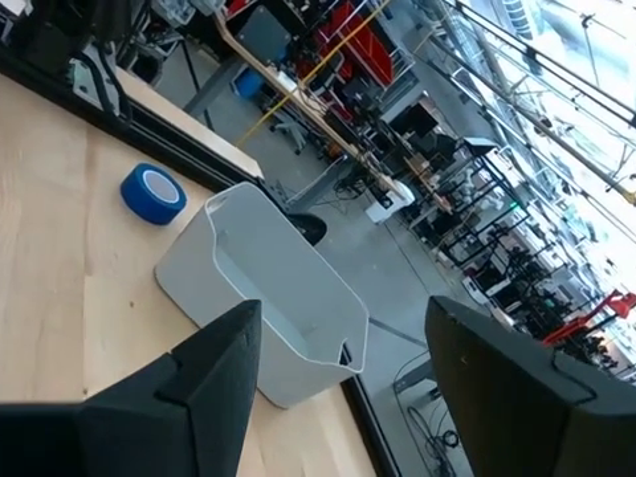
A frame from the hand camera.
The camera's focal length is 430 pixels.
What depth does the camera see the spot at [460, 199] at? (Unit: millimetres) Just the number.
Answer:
4518
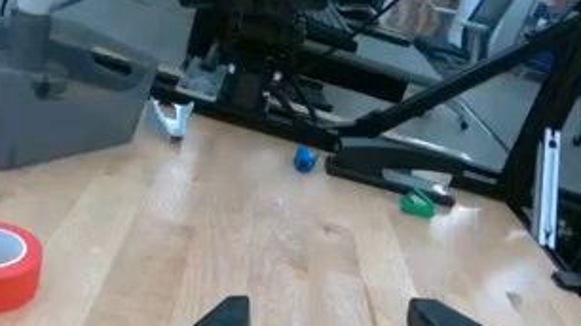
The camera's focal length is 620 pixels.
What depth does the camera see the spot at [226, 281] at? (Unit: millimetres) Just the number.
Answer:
428
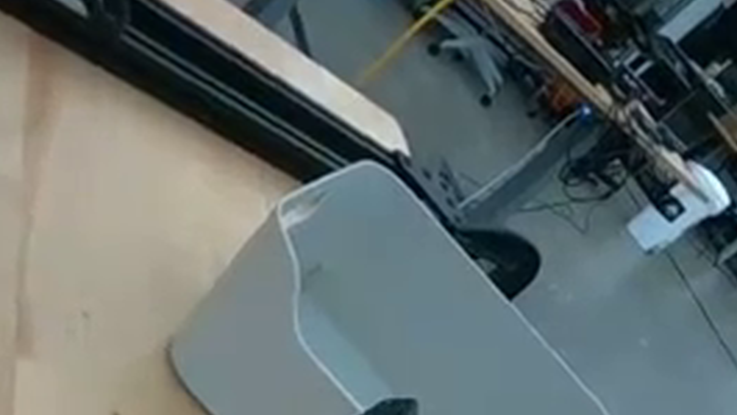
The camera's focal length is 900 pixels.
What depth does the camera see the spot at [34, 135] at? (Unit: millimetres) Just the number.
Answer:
420
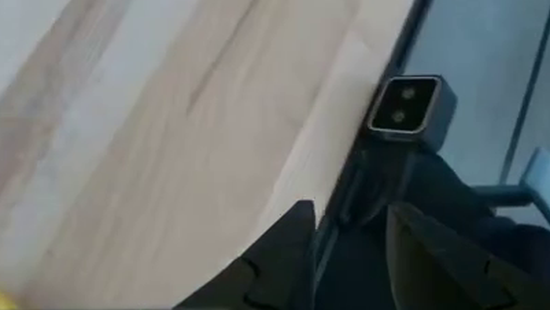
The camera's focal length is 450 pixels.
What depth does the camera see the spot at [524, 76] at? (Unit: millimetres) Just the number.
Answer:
2122
